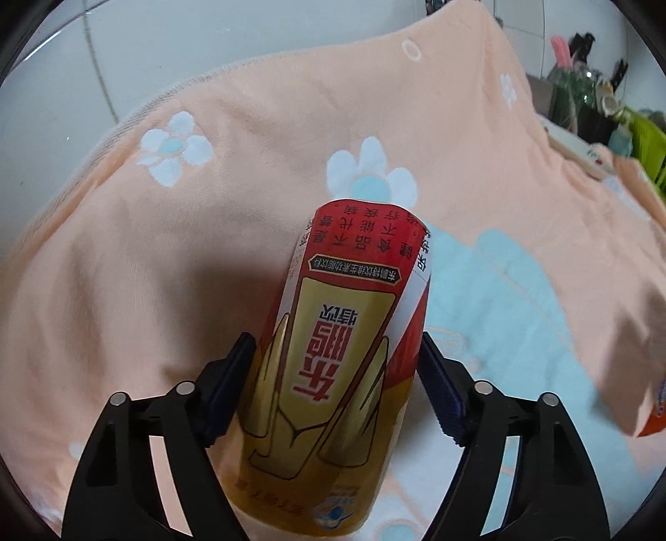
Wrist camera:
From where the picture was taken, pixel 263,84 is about 0.109 metres away.
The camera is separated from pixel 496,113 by 0.212 metres.
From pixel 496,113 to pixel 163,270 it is 0.338 metres.
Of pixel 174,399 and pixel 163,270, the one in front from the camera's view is pixel 174,399.
